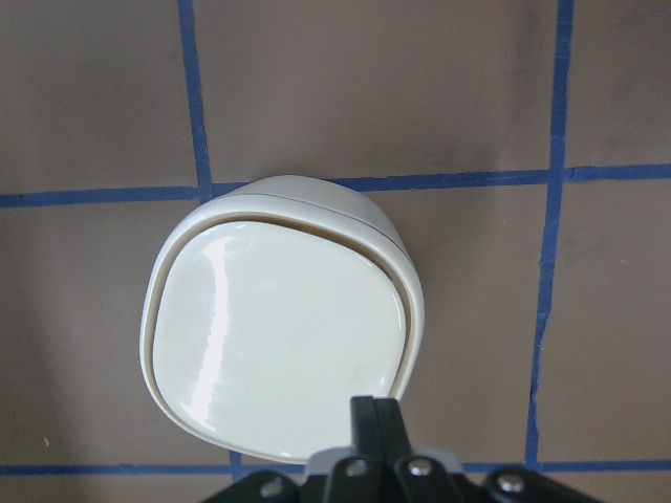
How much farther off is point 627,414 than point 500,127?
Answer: 0.056 meters
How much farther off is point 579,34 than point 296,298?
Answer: 0.094 meters
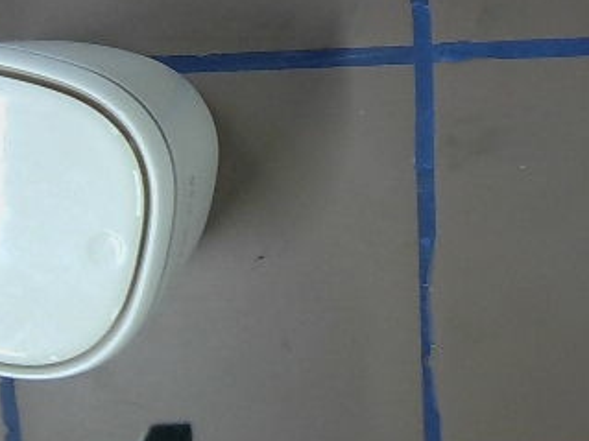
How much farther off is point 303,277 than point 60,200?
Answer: 0.145 meters
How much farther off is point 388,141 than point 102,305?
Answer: 0.109 meters
